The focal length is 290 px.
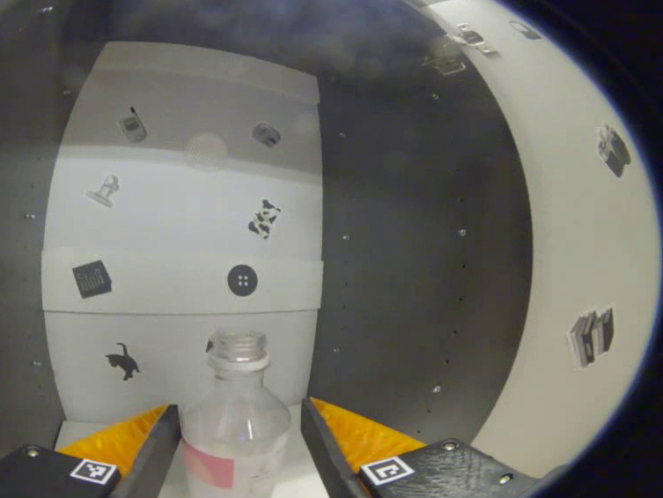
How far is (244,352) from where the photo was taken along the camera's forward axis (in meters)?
0.117

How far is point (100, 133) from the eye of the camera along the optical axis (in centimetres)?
22.5

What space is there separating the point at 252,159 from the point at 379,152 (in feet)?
0.553

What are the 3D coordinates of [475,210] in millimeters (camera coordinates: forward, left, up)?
(234, -136, 40)

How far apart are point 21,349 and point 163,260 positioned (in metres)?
0.194

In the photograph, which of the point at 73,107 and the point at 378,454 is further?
the point at 73,107

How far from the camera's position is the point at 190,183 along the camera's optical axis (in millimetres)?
297

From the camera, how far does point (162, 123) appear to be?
10.90 inches

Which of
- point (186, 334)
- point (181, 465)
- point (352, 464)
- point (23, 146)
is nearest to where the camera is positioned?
point (352, 464)

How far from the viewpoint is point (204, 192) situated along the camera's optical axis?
1.011 ft

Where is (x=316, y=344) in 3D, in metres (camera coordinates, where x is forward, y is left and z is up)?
(0.400, 0.016, -0.160)

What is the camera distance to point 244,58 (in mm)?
358

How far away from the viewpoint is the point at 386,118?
1.047ft

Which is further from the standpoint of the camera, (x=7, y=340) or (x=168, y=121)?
(x=168, y=121)

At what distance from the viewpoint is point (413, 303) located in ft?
0.929

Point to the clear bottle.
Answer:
(236,436)

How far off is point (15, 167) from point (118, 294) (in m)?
0.192

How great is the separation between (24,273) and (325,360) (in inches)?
15.56
